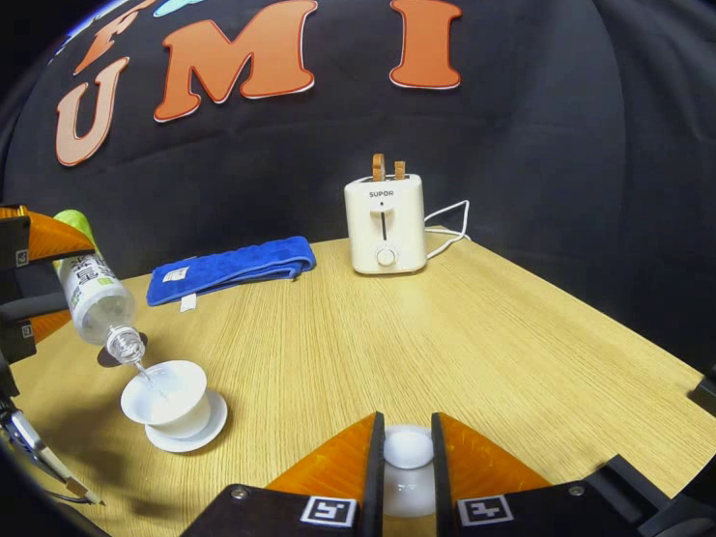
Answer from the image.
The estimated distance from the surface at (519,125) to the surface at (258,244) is 72.8 cm.
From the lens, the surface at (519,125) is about 62.2 cm away.
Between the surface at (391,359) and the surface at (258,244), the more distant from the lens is the surface at (258,244).
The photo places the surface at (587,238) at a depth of 64.1 cm.
